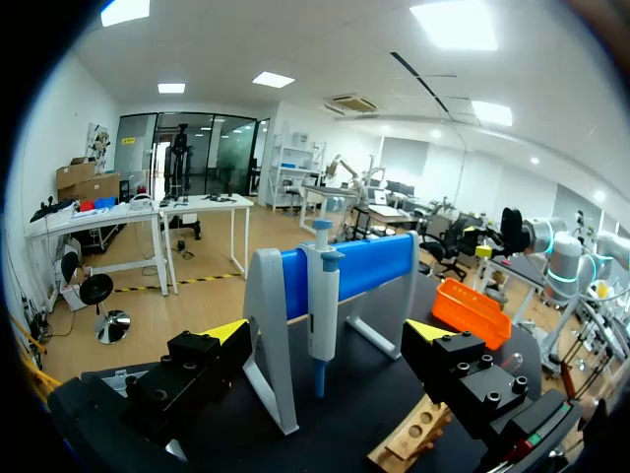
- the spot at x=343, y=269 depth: 9.5 inches
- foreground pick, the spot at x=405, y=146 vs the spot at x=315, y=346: the spot at x=315, y=346
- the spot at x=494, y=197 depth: 142.4 inches
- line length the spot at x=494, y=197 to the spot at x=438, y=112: 96.9 inches
